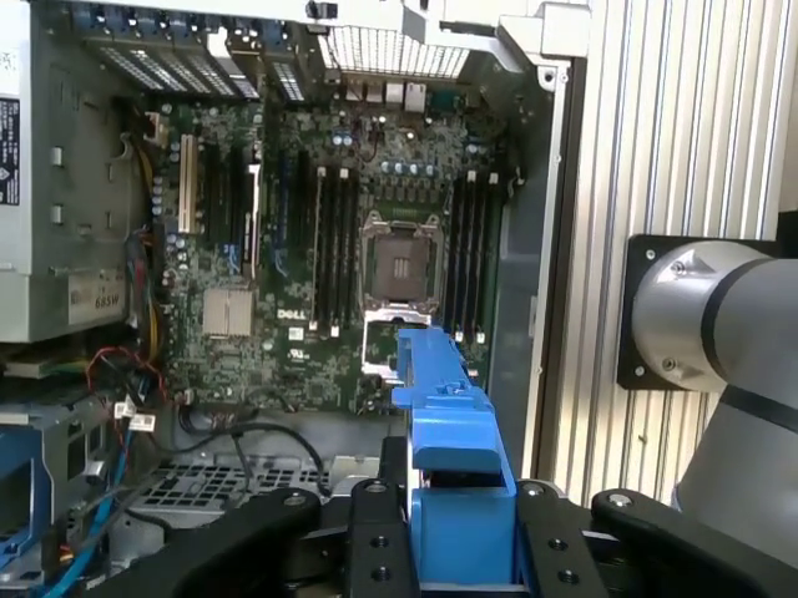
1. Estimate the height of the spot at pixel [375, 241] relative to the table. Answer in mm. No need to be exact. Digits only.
23
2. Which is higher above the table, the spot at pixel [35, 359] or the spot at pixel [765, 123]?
spot at pixel [35, 359]
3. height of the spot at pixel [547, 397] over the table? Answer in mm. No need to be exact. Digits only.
176
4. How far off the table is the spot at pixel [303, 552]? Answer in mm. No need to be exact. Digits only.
391
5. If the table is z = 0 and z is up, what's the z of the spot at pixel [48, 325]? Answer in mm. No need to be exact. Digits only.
144
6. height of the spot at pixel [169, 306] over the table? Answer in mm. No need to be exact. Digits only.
18
